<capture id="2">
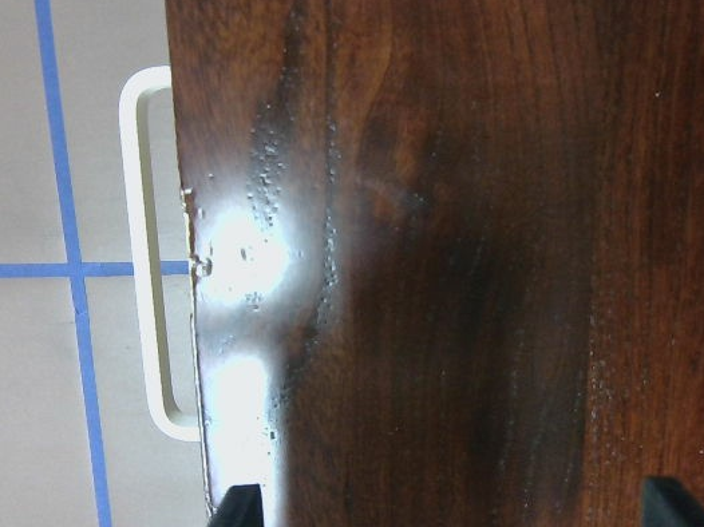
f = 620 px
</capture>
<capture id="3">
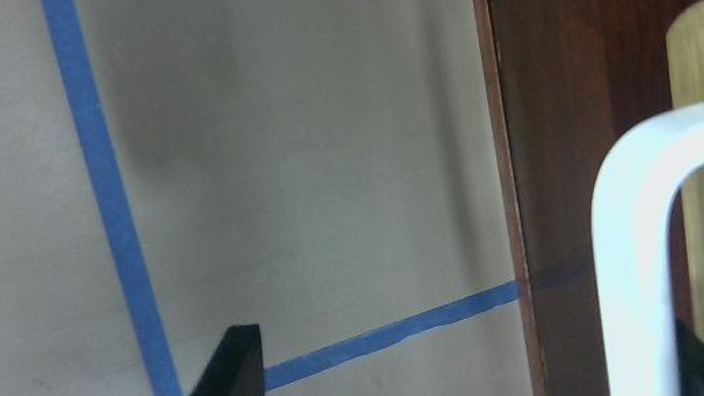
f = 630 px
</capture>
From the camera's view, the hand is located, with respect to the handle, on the left.
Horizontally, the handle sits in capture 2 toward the left.
